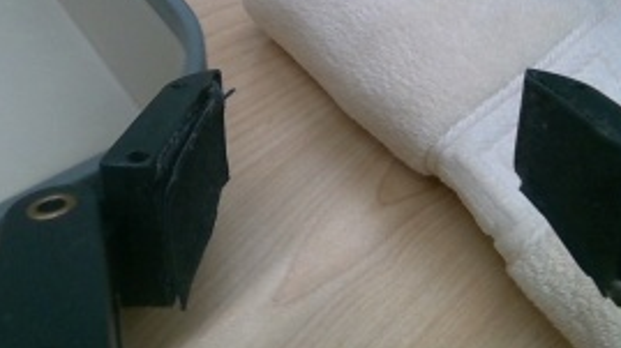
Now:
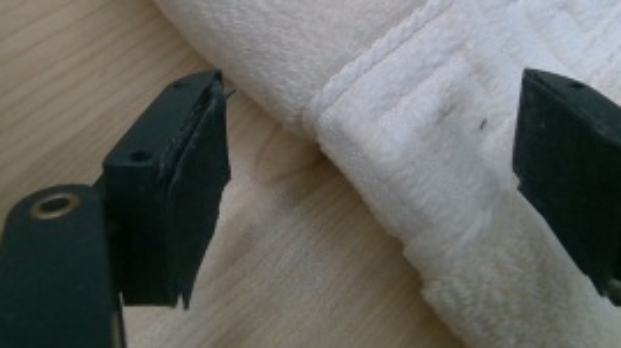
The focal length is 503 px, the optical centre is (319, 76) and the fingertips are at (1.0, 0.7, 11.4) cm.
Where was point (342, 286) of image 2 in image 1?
[438, 281]
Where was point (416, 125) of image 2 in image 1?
[504, 160]
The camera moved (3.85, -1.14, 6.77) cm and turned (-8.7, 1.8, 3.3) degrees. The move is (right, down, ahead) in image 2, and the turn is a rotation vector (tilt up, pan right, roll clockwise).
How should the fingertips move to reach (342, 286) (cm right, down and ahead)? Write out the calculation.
Same point in image 1: (438, 281)
Lens distortion: small
With the camera's turn undone = (438, 281) rotated by (8.7, -1.8, -3.3) degrees = (425, 189)
Parallax in y = 189 - 286 = -97 px
Pixels from centre = 189 - 76 = 113 px
Depth = (focal length * move down - pixels from centre * move ahead) / parallax = (503 * (-1.14) - 113 * 6.77) / (-97) = (-573.42 - 765.01) / (-97) = -1338.43 / (-97) = 13.8 cm
Right of the camera = (x - centre x) * depth / focal length = (342 - 319) * 13.8 / 503 = 0.6 cm
Down from the camera = (y - centre y) * depth / focal length = (286 - 76) * 13.8 / 503 = 5.8 cm
Offset = (right, down, depth) - fingertips = (0.6, 5.8, 13.8) - (1.0, 0.7, 11.4) = (-0.4, 5.1, 2.4) cm
Between the fingers? no
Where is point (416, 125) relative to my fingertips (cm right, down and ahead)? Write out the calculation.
Same point in image 1: (504, 160)
Lens distortion: small
With the camera's turn undone = (504, 160) rotated by (8.7, -1.8, -3.3) degrees = (486, 72)
Parallax in x = 486 - 416 = 70 px
Pixels from centre = 486 - 319 = 167 px
Depth = (focal length * move right - pixels from centre * move ahead) / parallax = (503 * 3.85 - 167 * 6.77) / 70 = (1936.55 - 1130.59) / 70 = 805.96 / 70 = 11.5 cm
Right of the camera = (x - centre x) * depth / focal length = (416 - 319) * 11.5 / 503 = 2.2 cm
Down from the camera = (y - centre y) * depth / focal length = (125 - 76) * 11.5 / 503 = 1.1 cm
Offset = (right, down, depth) - fingertips = (2.2, 1.1, 11.5) - (1.0, 0.7, 11.4) = (1.2, 0.4, 0.1) cm
Between the fingers? yes
